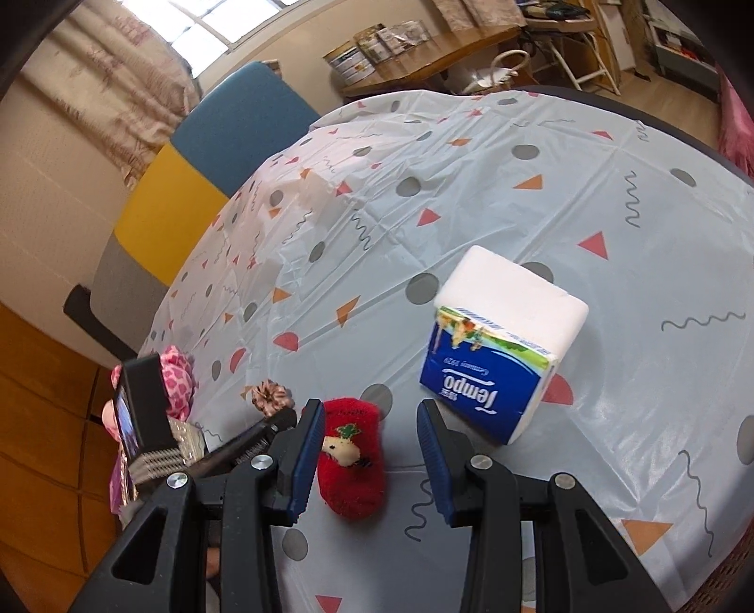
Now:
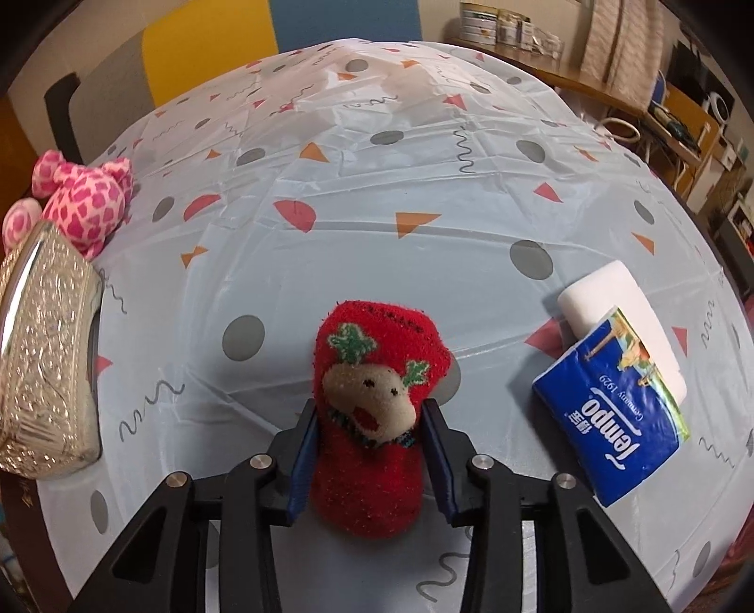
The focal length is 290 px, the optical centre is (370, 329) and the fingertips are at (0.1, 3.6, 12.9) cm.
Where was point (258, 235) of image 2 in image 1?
[272, 364]
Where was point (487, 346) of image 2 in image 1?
[403, 368]
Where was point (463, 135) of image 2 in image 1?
[357, 216]
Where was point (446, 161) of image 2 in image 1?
[354, 248]
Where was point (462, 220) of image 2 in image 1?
[373, 290]
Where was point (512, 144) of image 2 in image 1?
[392, 195]
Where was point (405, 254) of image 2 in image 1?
[348, 336]
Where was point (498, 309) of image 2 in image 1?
[405, 340]
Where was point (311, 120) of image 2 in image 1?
[269, 267]
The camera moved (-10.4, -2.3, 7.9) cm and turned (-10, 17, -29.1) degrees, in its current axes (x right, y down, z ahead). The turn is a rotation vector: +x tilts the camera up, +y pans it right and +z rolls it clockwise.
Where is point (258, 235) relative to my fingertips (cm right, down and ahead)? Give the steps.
Same point in image 1: (272, 364)
Lens distortion: small
Corrected for the turn = (272, 364) rotated by (10, -17, 29.1) degrees = (172, 231)
Parallax in x = 172 − 258 = -86 px
Pixels from centre = 172 − 370 = -198 px
Depth = (focal length × move right − pixels from centre × move ahead) ÷ parallax = (290 × (-10.4) − (-198) × 7.9) ÷ (-86) = (-3016 − (-1564.2)) ÷ (-86) = -1451.8 ÷ (-86) = 16.9 cm
Right of the camera ≈ -7.2 cm
Down from the camera ≈ -6.1 cm
From the fingertips = (right, down, depth) − fingertips = (-7.2, -6.1, 16.9) − (0.1, 3.6, 12.9) = (-7.3, -9.7, 4.0) cm
Is that point where the fingertips would close? no
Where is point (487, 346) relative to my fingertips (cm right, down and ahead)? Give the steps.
Same point in image 1: (403, 368)
Lens distortion: small
Corrected for the turn = (403, 368) rotated by (10, -17, 29.1) degrees = (309, 309)
Parallax in x = 309 − 487 = -178 px
Pixels from centre = 309 − 370 = -61 px
Depth = (focal length × move right − pixels from centre × move ahead) ÷ parallax = (290 × (-10.4) − (-61) × 7.9) ÷ (-178) = (-3016 − (-481.9)) ÷ (-178) = -2534.1 ÷ (-178) = 14.2 cm
Right of the camera ≈ 6.1 cm
Down from the camera ≈ 0.9 cm
From the fingertips = (right, down, depth) − fingertips = (6.1, 0.9, 14.2) − (0.1, 3.6, 12.9) = (6.0, -2.7, 1.3) cm
Is that point where the fingertips would close? no
